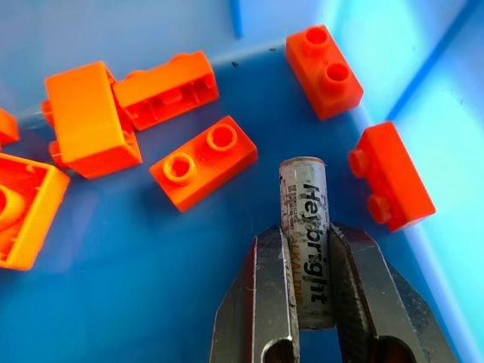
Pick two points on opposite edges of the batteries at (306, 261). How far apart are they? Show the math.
Physical span ≈ 4.8 cm
Edge pixels: (302, 156), (310, 329)
Span in the image = √((310 − 302)² + (329 − 156)²) = 173 px
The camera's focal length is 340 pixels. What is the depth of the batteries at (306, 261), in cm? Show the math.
Distance = focal length × physical span ÷ span in the image = 340 × 4.8 ÷ 173 = 9.4 cm
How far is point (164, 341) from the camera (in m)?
0.101
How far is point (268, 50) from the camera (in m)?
0.132
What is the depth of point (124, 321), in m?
0.103
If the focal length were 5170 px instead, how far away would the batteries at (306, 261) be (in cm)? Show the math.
Distance = focal length × physical span ÷ span in the image = 5170 × 4.8 ÷ 173 = 143.4 cm
